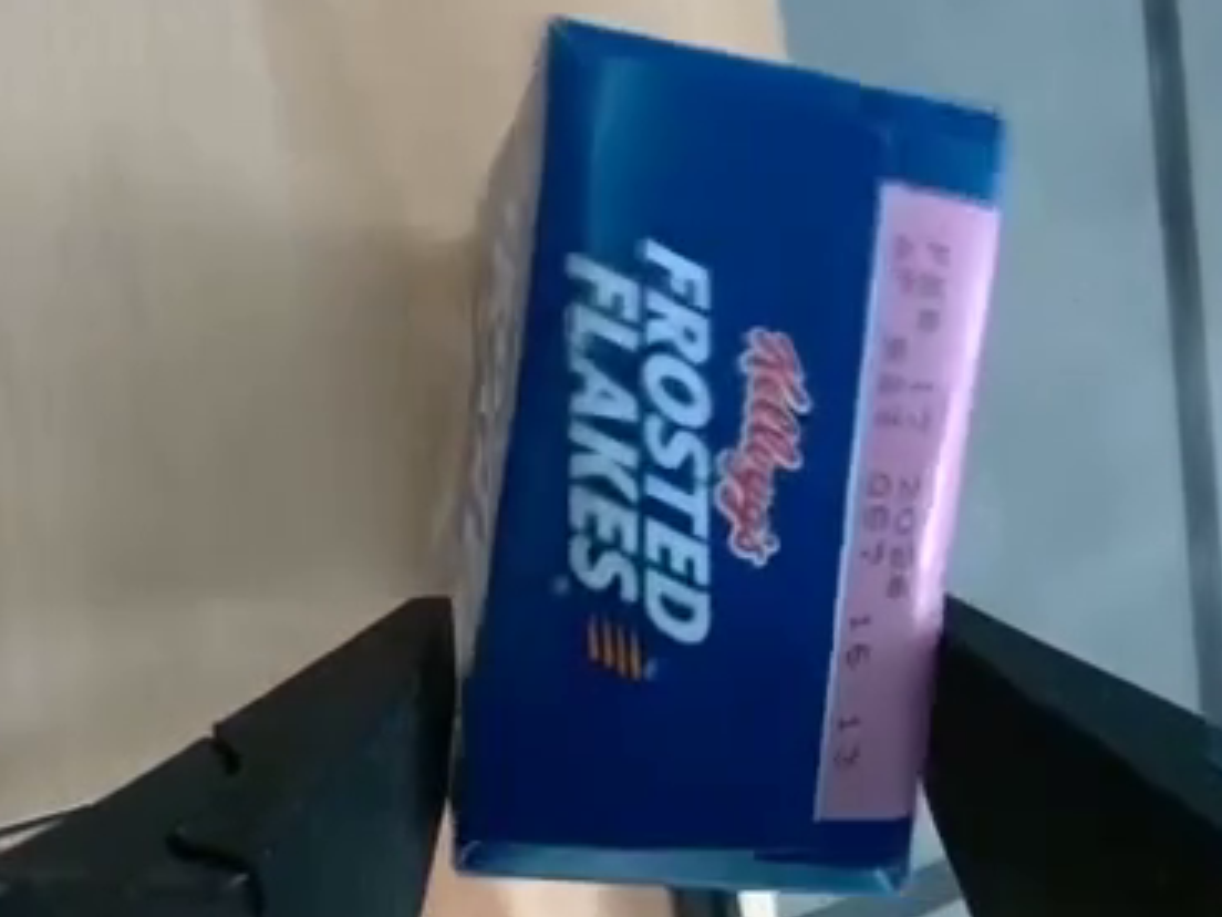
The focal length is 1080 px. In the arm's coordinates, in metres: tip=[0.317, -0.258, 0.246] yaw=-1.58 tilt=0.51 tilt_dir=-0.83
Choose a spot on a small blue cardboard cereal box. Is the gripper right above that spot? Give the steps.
Small blue cardboard cereal box: pixel (742, 204)
Where the gripper would land: (691, 636)
Gap right in the image ≈ -0.005 m (measured in the arm's xy plane; from this camera angle, the point appears right of the landing spot)
Gap up in the image ≈ 0.040 m
Image right, in the arm's axes = (cos(yaw), sin(yaw)) = (cos(-1.58), sin(-1.58)) = (-0.009, -1.000)
Image up, in the arm's axes = (-sin(yaw), cos(yaw)) = (1.000, -0.009)
Move = gap right × image right + gap up × image up = -0.005 × (-0.009, -1.000) + 0.040 × (1.000, -0.009) = (0.040, 0.005) m
Target = tip + move = (0.317, -0.258) + (0.040, 0.005) = (0.357, -0.253) m
Distance to move = √(0.040² + 0.005²) = 0.040 m
Lined up (within 0.02 m)? 0.040 ≥ 0.02, so no
